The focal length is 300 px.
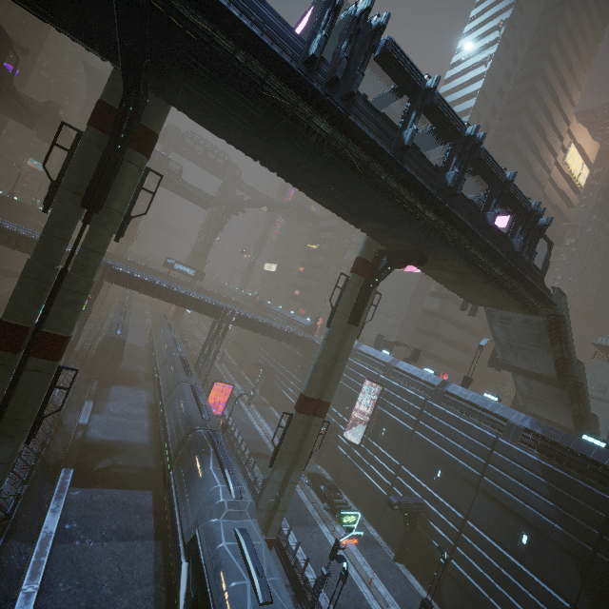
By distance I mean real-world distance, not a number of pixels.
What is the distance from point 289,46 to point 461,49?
63.6m

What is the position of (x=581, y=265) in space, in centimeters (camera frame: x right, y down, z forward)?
(6177, -879, 6781)

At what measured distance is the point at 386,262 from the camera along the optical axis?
17734 mm

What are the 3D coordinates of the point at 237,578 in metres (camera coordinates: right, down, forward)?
(-2.98, 12.14, 13.52)

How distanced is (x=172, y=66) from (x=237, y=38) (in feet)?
8.20

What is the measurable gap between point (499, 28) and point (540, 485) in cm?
6152

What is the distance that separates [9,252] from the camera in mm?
45344

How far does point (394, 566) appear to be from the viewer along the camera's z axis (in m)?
22.5

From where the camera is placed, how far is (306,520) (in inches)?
933

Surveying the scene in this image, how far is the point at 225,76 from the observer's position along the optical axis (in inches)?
349

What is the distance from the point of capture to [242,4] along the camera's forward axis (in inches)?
323

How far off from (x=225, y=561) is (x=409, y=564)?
1745 cm

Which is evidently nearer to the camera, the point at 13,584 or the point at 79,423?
the point at 13,584

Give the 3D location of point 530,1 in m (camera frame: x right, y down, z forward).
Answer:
(35.32, -47.37, 47.59)

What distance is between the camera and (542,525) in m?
17.7

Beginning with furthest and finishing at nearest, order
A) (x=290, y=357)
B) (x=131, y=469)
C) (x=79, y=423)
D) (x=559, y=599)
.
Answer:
(x=290, y=357) → (x=79, y=423) → (x=131, y=469) → (x=559, y=599)

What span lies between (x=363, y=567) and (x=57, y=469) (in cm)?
2180

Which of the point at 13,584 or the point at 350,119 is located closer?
the point at 350,119

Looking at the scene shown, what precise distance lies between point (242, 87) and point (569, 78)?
66.9m

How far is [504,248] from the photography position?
51.0 feet

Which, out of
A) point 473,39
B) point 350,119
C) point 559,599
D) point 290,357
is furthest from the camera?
point 473,39

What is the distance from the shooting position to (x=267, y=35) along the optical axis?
8.66 meters

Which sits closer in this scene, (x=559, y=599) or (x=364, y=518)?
(x=559, y=599)
